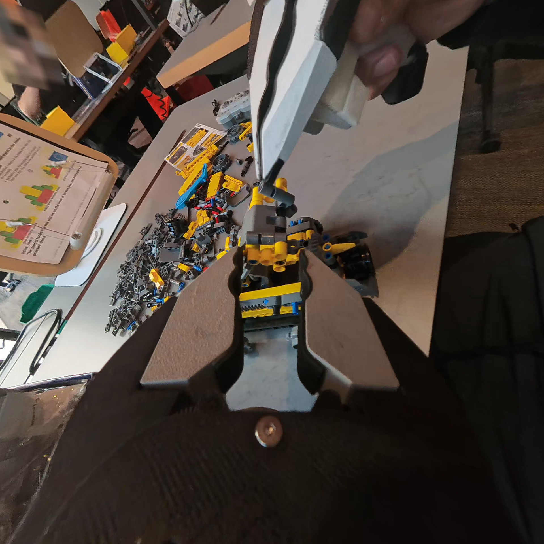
Query: How far does the camera sit from the spot at x=315, y=14? Roughly is fine.
Result: 10 cm.
Query: Next: the spot at x=221, y=195 or the spot at x=384, y=11, which is closer to the camera?
Result: The spot at x=384, y=11.
Query: depth of the spot at x=18, y=279
Roughly is fine.
Result: 287 cm.
Query: I need the actual distance from the spot at x=384, y=11 to the spot at x=221, y=195, not the on-screen one. Roughly is fine.
Result: 27 cm.
Query: Tell me the distance between the spot at x=543, y=308 and the spot at x=18, y=279. Roughly is fine.
Result: 435 cm.
Query: For this image, is the spot at x=543, y=308 less than 17 cm away from the camera?
Result: No.
Query: ok so the spot at x=37, y=314 and the spot at x=458, y=13, which one is further away from the camera in this shot
Result: The spot at x=37, y=314.
